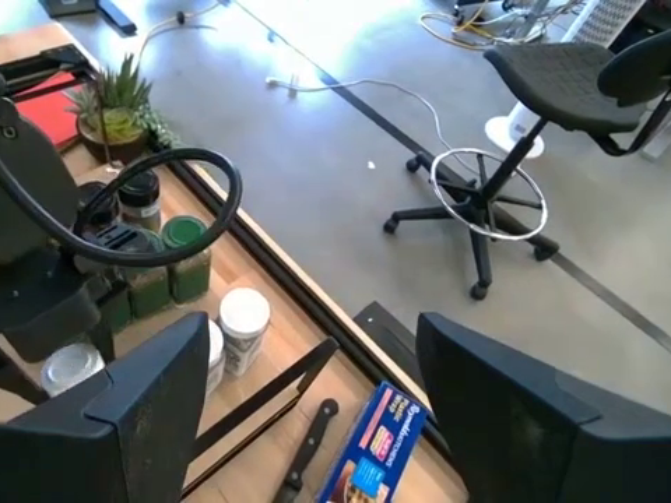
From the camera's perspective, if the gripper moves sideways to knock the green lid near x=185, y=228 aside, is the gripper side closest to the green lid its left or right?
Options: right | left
left
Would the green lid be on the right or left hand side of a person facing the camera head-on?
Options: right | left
right
